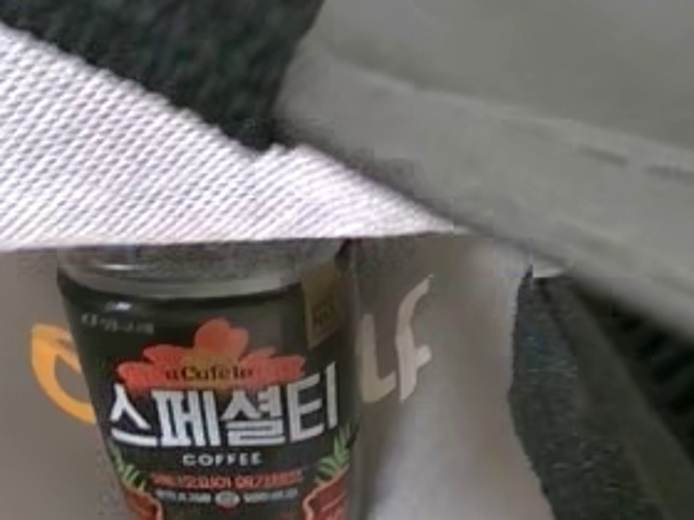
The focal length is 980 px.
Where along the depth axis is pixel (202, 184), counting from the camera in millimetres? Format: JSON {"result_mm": 102}
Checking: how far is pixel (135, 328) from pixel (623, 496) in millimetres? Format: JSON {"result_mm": 144}
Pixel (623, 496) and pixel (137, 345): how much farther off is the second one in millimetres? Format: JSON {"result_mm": 129}
